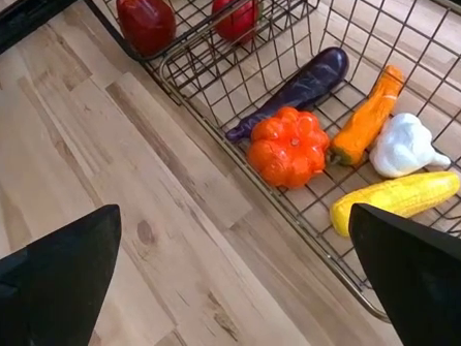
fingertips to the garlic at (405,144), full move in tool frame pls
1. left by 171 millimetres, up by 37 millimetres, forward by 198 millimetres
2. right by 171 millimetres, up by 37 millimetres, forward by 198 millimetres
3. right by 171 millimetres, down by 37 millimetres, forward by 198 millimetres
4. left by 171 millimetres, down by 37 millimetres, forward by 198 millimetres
3
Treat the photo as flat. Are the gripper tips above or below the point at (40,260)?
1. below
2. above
2
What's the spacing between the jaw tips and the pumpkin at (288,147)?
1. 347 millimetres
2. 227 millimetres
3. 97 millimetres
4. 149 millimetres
2
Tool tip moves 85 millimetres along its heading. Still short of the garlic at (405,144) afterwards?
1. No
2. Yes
2
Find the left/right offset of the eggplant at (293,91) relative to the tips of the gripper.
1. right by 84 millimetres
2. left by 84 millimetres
1
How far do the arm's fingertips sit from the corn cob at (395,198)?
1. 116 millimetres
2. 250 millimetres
2
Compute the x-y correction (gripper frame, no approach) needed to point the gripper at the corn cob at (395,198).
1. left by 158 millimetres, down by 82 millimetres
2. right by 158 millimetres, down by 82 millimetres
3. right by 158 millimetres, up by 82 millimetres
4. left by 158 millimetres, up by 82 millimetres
2
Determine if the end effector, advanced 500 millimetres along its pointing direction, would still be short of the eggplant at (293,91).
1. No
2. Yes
1
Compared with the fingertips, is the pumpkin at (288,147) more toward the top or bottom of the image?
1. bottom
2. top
2
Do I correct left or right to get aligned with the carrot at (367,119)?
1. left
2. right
2
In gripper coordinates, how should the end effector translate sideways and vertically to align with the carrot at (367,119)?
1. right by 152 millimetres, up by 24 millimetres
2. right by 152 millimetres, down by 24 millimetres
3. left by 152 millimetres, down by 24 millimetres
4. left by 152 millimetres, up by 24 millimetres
2
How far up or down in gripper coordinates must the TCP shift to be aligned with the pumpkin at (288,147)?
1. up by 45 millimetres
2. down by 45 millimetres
2
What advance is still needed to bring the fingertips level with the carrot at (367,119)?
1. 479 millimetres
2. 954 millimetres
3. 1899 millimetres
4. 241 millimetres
4
